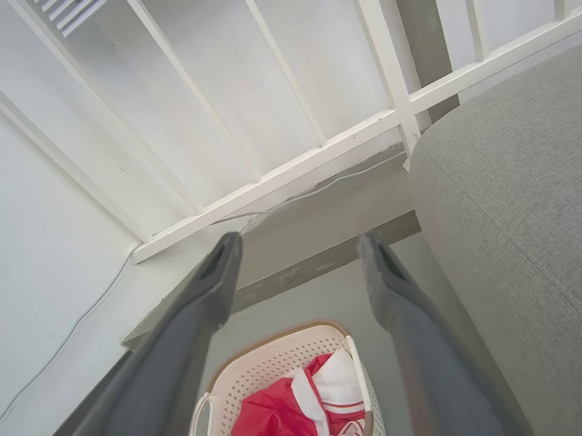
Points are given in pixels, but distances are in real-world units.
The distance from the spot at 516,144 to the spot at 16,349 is 43.4 inches.
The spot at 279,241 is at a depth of 34.1 inches.
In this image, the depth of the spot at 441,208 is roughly 14.2 inches.
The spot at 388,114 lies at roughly 27.6 inches from the camera.
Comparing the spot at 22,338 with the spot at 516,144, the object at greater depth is the spot at 22,338.
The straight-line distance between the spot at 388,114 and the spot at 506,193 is 18.9 inches.
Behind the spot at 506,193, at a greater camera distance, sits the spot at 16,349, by 17.7 inches.
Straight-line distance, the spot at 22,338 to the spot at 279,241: 28.0 inches.
